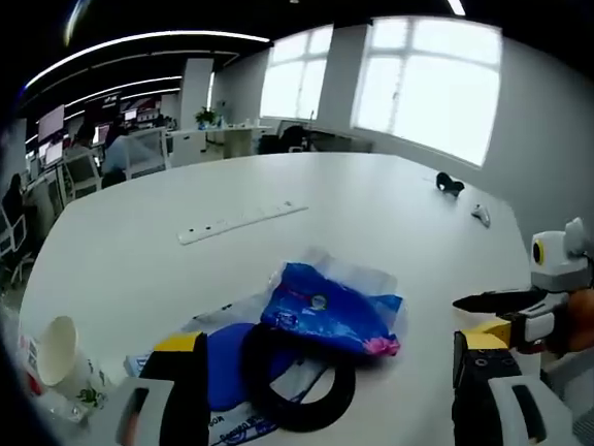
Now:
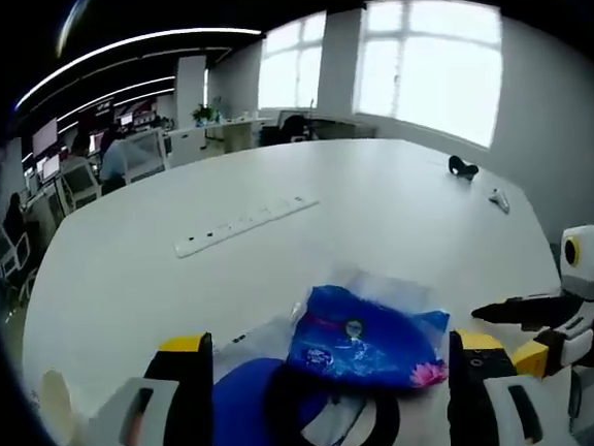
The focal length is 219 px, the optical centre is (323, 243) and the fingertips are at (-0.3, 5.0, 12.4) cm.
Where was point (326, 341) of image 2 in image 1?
[295, 308]
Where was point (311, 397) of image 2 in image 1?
[280, 355]
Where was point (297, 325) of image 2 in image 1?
[273, 293]
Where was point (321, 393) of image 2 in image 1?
[287, 352]
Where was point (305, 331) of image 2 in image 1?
[279, 298]
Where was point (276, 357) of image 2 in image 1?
[254, 322]
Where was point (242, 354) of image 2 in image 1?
[228, 319]
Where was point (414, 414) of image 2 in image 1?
[369, 382]
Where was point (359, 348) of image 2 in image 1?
[322, 317]
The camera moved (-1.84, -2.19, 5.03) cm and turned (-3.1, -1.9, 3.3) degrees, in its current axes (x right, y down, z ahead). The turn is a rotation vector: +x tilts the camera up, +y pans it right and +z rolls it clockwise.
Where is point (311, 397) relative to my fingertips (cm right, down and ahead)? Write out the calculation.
Match in image 1: (280, 355)
Lens distortion: too large to triangulate
Depth ≈ 13.9 cm
Right of the camera ≈ -0.9 cm
Down from the camera ≈ 12.0 cm
From the fingertips = (right, down, depth) − fingertips = (-0.9, 12.0, 13.9) − (-0.3, 5.0, 12.4) = (-0.6, 7.0, 1.5) cm
If I closed now, would that point be between the fingertips? no
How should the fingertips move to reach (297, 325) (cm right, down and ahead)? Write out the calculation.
Match in image 1: (273, 293)
Lens distortion: small
Without the rotation = (273, 293) rotated by (3.1, 1.9, -3.3) degrees = (284, 283)
Parallax in y = 283 − 325 = -42 px
Pixels from centre = 283 − 243 = 40 px
Depth = (focal length × move down − pixels from centre × move ahead) ÷ parallax = (219 × (-2.19) − 40 × 5.03) ÷ (-42) = (-479.61 − 201.2) ÷ (-42) = -680.81 ÷ (-42) = 16.2 cm
Right of the camera ≈ -2.1 cm
Down from the camera ≈ 6.4 cm
From the fingertips = (right, down, depth) − fingertips = (-2.1, 6.4, 16.2) − (-0.3, 5.0, 12.4) = (-1.8, 1.4, 3.8) cm
If I closed now, would that point be between the fingertips? no
